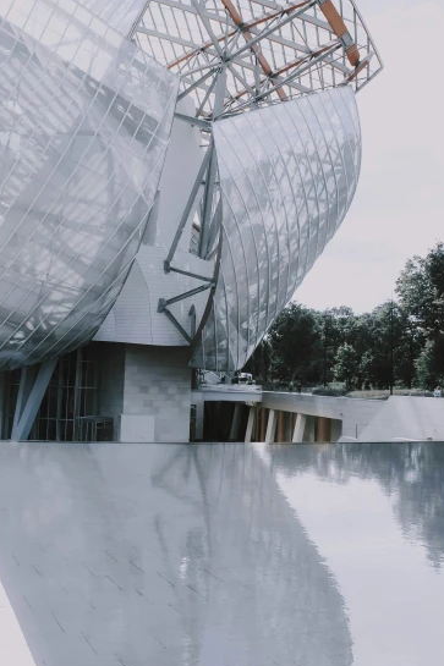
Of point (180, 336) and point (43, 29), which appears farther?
point (180, 336)

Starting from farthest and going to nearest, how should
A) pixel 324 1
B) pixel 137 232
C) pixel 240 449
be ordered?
1. pixel 324 1
2. pixel 137 232
3. pixel 240 449

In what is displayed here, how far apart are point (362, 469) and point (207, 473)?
9.08ft

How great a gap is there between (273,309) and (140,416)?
6.87m

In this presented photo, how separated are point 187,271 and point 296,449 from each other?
17007 mm

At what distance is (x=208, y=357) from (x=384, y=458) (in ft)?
58.2

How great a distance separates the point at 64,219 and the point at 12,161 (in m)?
2.29

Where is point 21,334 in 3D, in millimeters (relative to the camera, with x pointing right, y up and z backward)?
(-6531, -43, -25735)

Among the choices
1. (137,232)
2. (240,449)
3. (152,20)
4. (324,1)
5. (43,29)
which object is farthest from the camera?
(152,20)

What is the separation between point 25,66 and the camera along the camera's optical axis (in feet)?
66.8

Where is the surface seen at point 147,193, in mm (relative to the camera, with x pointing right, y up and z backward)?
(-2224, 4155, -23464)

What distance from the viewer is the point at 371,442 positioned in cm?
1684

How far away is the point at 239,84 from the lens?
42.0 m

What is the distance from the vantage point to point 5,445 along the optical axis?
43.6ft

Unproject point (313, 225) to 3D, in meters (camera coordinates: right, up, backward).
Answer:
(3.71, 4.36, -32.14)

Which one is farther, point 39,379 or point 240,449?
point 39,379

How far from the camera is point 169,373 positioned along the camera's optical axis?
32459 millimetres

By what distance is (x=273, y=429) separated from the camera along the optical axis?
49070mm

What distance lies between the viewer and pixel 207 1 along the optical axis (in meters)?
32.8

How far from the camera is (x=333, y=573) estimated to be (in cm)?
565

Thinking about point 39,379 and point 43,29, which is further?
point 39,379

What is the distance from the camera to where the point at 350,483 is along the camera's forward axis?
10.6m

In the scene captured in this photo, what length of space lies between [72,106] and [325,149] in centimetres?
1275
